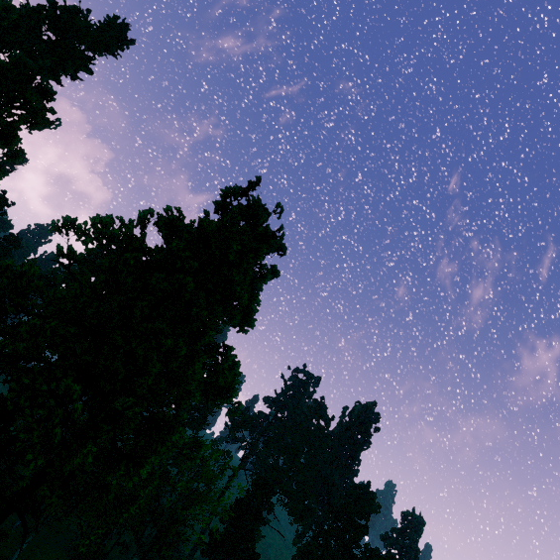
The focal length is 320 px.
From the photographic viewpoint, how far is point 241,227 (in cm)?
1747

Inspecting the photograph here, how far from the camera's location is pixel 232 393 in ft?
65.2

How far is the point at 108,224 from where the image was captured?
35.9 feet

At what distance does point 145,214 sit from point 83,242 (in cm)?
269

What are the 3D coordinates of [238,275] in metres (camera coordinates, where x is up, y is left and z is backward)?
(0.23, 2.06, -15.72)

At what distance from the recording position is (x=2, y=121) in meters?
16.3

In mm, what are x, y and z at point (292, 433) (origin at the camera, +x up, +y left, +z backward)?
(-37403, -3096, -77100)

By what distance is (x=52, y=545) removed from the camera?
159 ft

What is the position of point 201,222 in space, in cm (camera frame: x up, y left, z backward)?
(268, 367, -1497)

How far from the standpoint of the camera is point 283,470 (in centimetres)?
6943

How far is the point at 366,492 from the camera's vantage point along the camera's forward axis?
62226mm

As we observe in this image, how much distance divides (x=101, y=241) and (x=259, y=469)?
8028cm

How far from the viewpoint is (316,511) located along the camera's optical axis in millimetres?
70369

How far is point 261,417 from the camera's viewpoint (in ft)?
257

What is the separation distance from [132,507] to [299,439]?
6303 cm
